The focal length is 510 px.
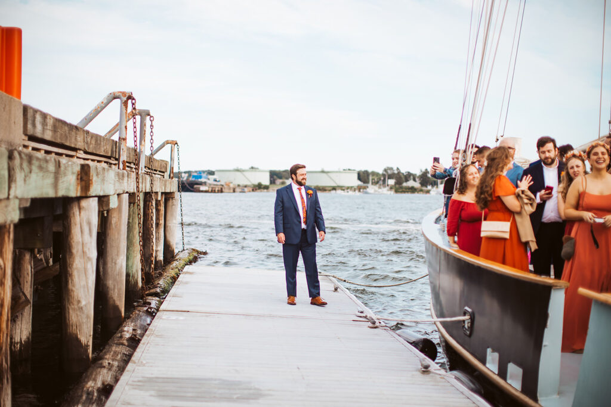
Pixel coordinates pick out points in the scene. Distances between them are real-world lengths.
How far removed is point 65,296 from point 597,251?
5.03 m

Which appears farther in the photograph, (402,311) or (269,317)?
(402,311)

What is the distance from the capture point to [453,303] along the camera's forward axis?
5684 mm

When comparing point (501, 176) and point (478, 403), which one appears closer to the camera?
point (478, 403)

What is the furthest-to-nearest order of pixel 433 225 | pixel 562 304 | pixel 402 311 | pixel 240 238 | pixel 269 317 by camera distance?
1. pixel 240 238
2. pixel 402 311
3. pixel 433 225
4. pixel 269 317
5. pixel 562 304

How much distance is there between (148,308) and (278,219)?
232cm

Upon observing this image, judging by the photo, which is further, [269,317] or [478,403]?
[269,317]

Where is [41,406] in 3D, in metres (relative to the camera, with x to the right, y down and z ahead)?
(-2.71, 2.09, 5.25)

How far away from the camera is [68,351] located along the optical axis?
5191 millimetres

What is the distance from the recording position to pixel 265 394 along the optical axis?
12.9 ft

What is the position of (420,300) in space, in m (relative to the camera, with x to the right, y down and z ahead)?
(2.64, 2.22, 11.67)

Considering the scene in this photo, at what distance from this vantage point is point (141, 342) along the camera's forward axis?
4.94m

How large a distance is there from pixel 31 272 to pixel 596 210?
18.8 ft

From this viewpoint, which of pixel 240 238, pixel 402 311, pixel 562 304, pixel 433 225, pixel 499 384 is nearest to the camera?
pixel 562 304

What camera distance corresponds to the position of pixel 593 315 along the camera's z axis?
335cm

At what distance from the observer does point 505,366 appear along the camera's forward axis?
4.37 m

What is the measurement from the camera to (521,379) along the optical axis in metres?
4.07

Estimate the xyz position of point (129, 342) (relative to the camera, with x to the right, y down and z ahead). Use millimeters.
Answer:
(-1964, 1555, 5691)

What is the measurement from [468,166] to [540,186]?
813 millimetres

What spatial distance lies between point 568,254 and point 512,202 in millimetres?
665

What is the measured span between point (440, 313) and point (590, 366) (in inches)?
127

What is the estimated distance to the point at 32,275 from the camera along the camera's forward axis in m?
5.66

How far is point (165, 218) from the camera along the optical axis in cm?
1408
